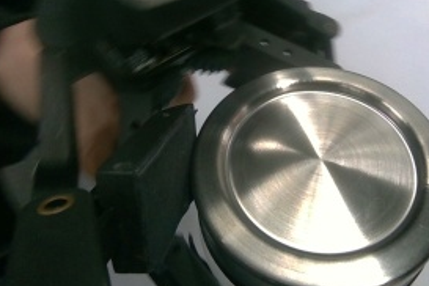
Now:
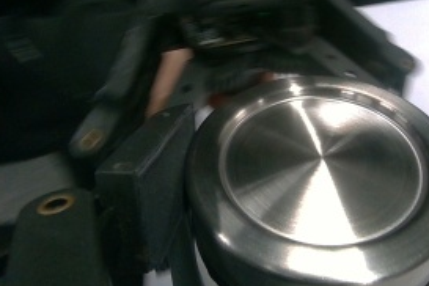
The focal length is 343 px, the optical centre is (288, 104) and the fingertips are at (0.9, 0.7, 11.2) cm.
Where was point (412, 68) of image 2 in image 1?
[335, 31]
